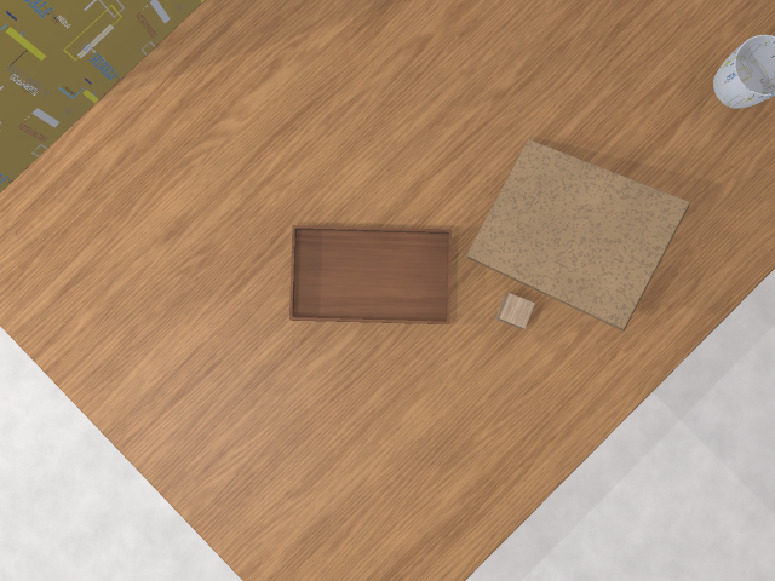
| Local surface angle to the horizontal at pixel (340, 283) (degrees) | 0 |
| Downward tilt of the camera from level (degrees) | 87 |
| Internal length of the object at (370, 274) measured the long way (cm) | 17.8 |
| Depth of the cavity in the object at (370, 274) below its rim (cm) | 1.5 |
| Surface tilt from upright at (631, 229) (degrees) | 69 |
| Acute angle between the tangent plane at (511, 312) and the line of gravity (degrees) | 90 |
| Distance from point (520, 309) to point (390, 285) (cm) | 15.2 |
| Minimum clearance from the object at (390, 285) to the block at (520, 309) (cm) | 5.5 |
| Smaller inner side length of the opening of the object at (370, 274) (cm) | 10.3 |
